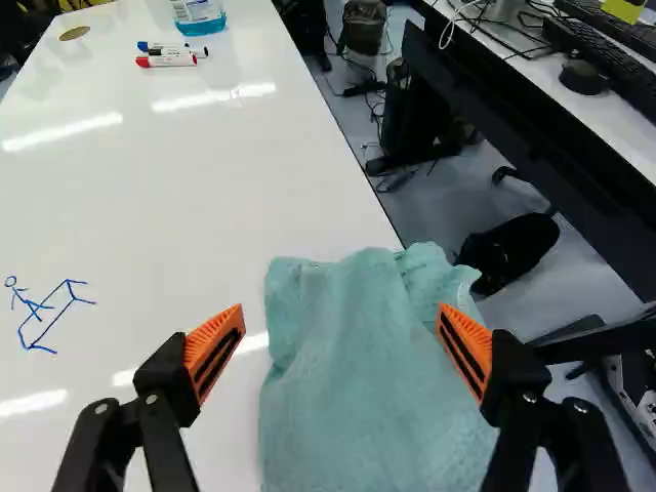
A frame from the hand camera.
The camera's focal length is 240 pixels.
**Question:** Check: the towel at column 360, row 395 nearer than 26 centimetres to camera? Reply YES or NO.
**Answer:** YES

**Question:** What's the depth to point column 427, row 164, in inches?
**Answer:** approx. 56.4 inches

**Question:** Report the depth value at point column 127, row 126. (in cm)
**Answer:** approx. 38.4 centimetres

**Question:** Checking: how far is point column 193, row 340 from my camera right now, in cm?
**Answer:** approx. 13.1 centimetres

